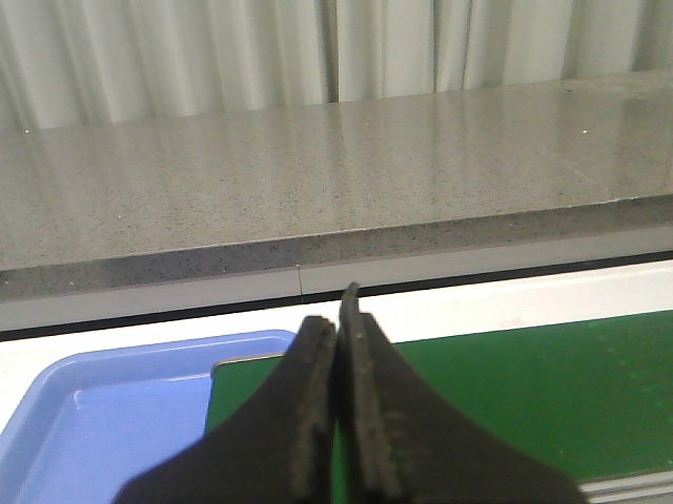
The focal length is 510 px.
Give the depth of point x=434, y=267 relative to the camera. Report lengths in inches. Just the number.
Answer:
25
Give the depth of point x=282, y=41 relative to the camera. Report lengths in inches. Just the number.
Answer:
44
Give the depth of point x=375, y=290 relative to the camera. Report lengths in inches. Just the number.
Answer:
25
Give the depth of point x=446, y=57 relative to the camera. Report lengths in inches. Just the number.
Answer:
46
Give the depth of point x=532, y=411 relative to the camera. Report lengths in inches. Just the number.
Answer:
15
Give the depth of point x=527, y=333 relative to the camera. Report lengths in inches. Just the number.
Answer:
18
